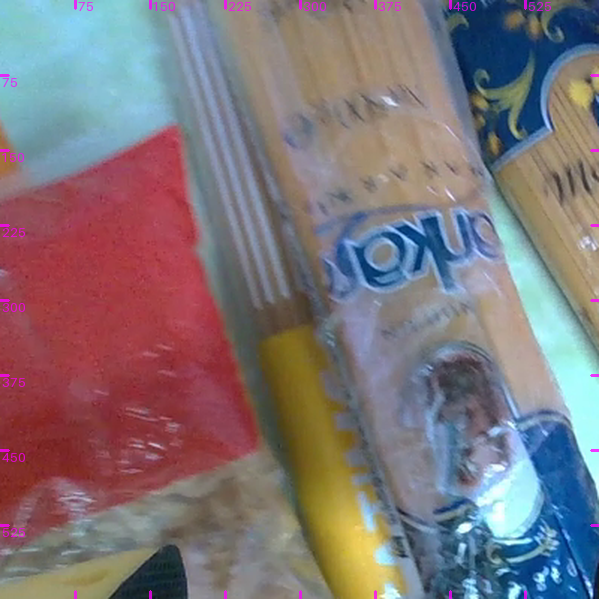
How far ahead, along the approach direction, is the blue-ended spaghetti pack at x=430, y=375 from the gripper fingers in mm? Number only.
76
